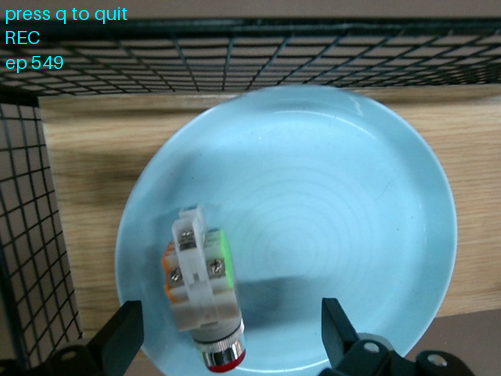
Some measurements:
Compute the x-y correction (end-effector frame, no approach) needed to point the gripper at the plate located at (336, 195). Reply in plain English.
Just 5.8 cm to the right and 5.9 cm up.
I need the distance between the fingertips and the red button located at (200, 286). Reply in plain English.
It measures 3.4 cm.
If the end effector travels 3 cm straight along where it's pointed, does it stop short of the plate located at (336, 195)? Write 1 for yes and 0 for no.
0
